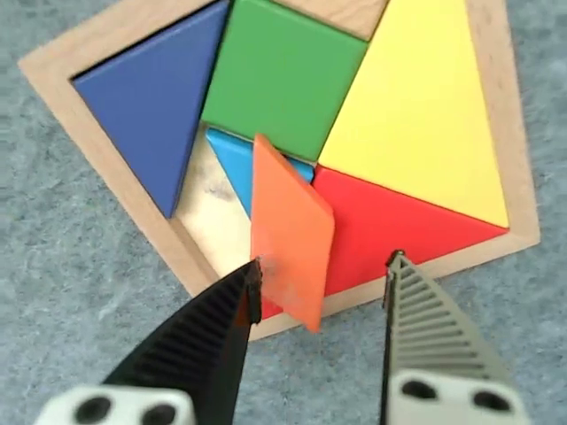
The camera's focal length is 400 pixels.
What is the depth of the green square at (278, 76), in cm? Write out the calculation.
Physical size ≈ 3.5 cm
Opposite edges: (219, 55), (342, 100)
Size in the image = √((342 - 219)² + (100 - 55)²) = 131 px
Distance from the camera = focal length · physical size / size in the image = 400 · 3.5 / 131 = 10.7 cm
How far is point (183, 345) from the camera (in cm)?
9.2
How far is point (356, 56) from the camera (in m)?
0.106
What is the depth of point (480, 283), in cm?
15.6
